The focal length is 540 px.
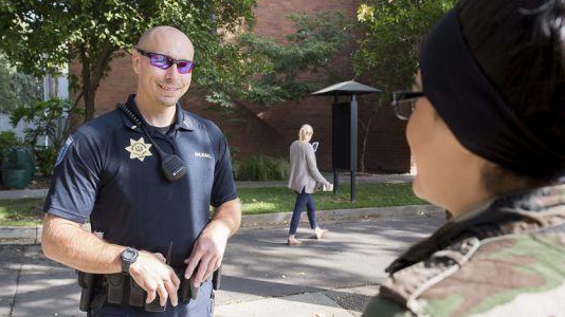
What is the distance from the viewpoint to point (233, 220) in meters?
2.51

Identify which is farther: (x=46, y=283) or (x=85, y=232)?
(x=46, y=283)

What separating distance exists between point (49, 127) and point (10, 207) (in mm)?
5769

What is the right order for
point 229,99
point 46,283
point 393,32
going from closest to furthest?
1. point 46,283
2. point 393,32
3. point 229,99

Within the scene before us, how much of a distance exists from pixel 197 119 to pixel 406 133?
67.4 inches

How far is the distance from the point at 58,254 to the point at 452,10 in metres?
1.73

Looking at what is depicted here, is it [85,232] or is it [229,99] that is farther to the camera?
[229,99]

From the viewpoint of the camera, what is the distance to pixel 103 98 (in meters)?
18.1

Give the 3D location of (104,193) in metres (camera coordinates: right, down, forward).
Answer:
(-0.72, 0.14, 2.20)

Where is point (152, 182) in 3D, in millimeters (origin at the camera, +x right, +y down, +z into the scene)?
(-528, 98, 2213)

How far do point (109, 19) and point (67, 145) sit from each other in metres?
7.61

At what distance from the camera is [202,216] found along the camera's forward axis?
2387 millimetres

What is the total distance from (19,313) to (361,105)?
16.9m

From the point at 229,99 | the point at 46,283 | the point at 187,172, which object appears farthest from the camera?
the point at 229,99

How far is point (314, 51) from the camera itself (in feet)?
56.8

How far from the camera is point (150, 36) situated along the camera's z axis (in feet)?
8.17

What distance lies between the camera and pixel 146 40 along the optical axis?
2.49 meters

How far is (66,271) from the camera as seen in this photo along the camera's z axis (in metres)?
6.64

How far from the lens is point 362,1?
20571 millimetres

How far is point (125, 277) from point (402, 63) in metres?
14.9

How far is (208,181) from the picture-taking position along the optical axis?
245cm

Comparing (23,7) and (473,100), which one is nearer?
(473,100)

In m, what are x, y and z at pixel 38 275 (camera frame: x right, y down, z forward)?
(-2.91, 1.40, 6.48)
